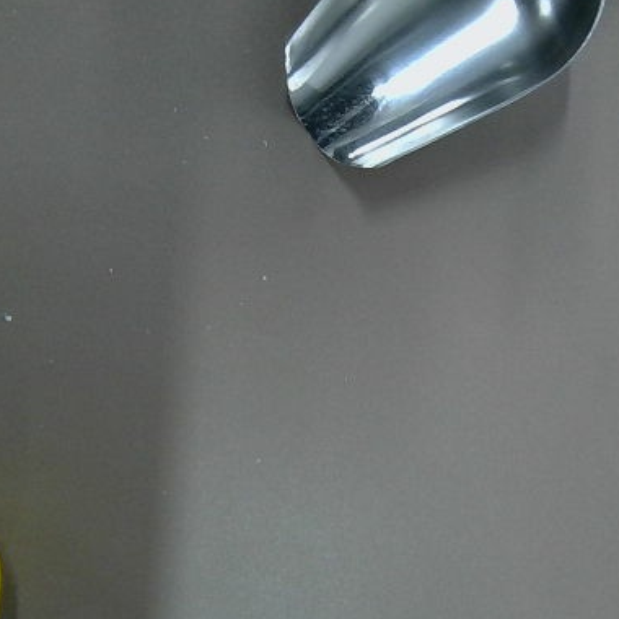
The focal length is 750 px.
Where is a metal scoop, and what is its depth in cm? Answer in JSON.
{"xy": [432, 52], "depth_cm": 33.4}
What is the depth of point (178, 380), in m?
0.354
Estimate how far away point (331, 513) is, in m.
0.363
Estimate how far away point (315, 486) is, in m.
0.362
